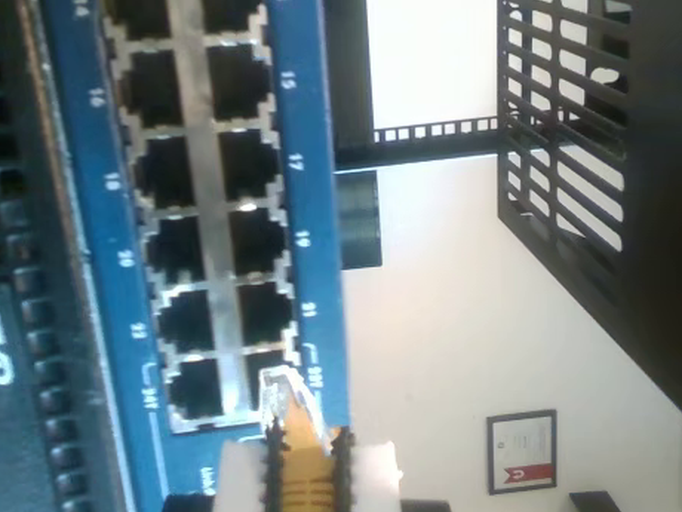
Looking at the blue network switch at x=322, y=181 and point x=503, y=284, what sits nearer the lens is the blue network switch at x=322, y=181.
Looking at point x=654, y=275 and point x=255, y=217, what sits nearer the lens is point x=255, y=217.
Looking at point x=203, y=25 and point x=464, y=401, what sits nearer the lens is point x=203, y=25.
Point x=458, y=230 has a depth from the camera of 9.0ft.
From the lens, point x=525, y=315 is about 9.5ft away.
